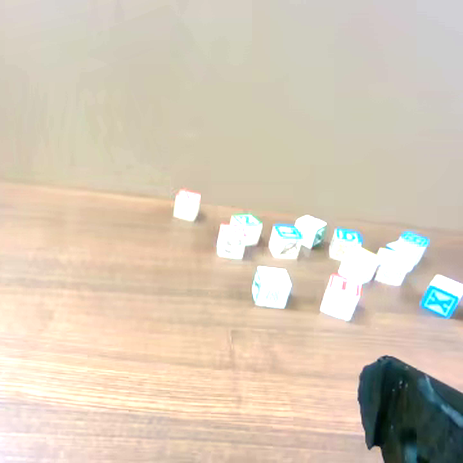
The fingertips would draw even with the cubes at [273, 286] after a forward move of 0.28 m.
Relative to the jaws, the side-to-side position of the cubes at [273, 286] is 0.10 m right.
